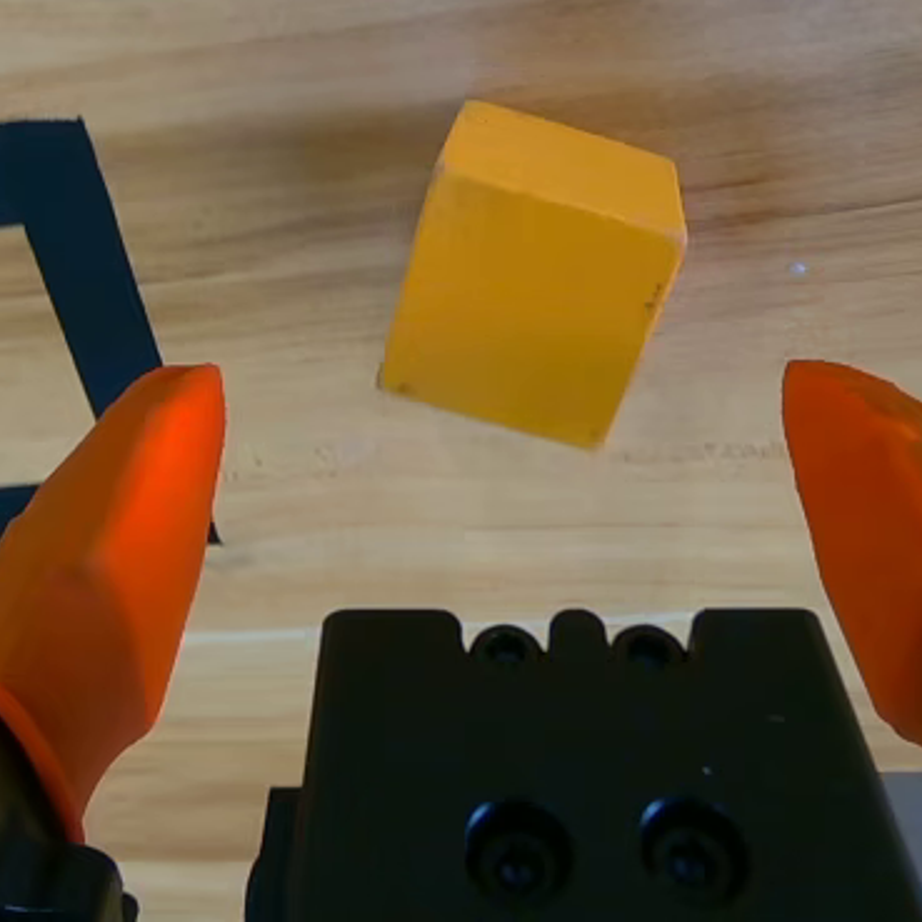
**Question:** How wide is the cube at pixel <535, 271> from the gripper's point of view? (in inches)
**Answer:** 1.5 inches

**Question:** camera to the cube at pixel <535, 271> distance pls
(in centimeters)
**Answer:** 14.6 centimeters

